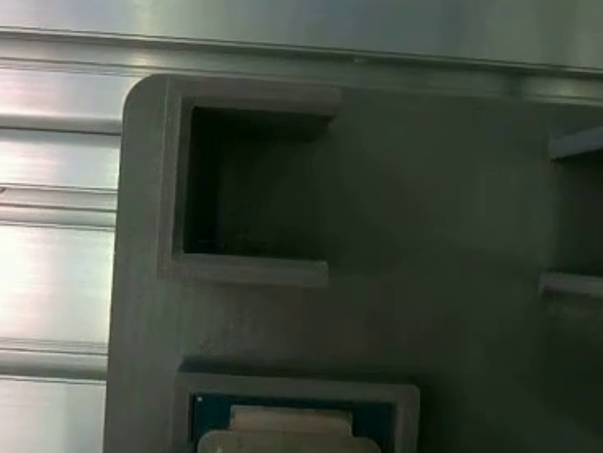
How far is the holder tray located at column 463, row 246 from where the picture was taken? Use mm.
166 mm
dist the holder tray located at column 463, row 246 to the surface at column 120, row 322? Use mm.
88 mm
depth of the surface at column 120, row 322
Use mm.
158 mm
Quick sanity check: the surface at column 10, row 381 more than 200 mm out from the camera?
nope
